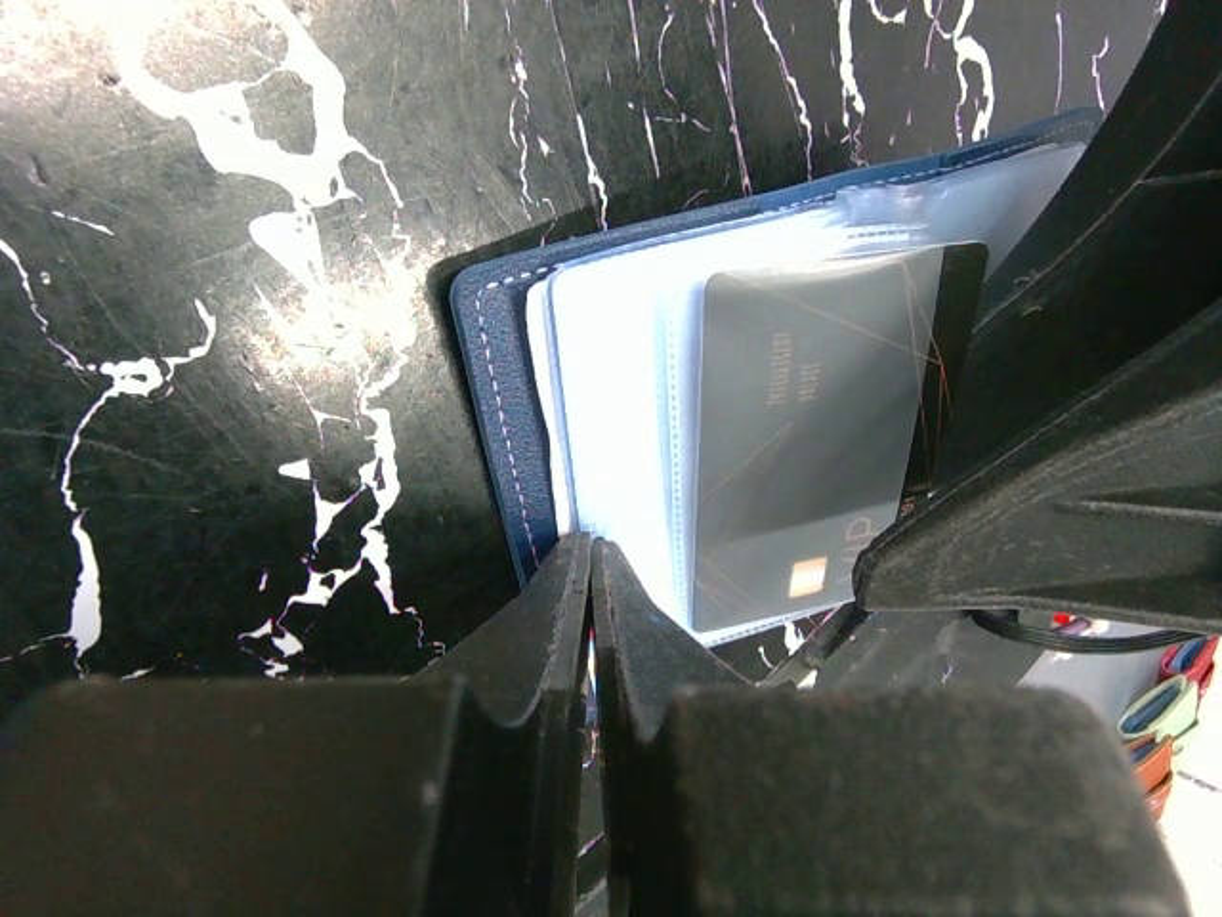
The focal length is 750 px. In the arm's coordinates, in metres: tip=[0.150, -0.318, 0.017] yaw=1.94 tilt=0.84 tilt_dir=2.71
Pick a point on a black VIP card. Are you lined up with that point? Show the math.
Black VIP card: at (829, 363)
Where the gripper would land, going straight down: (568, 545)
Gap right in the image ≈ 0.039 m
Gap up in the image ≈ 0.039 m
Image right, in the arm's axes = (cos(yaw), sin(yaw)) = (cos(1.94), sin(1.94)) = (-0.361, 0.933)
Image up, in the arm's axes = (-sin(yaw), cos(yaw)) = (-0.933, -0.361)
Move = gap right × image right + gap up × image up = 0.039 × (-0.361, 0.933) + 0.039 × (-0.933, -0.361) = (-0.050, 0.022) m
Target = tip + move = (0.150, -0.318) + (-0.050, 0.022) = (0.100, -0.296) m
Distance to move = √((-0.050)² + 0.022²) = 0.055 m
Lined up (within 0.02 m)? 0.055 ≥ 0.02, so no
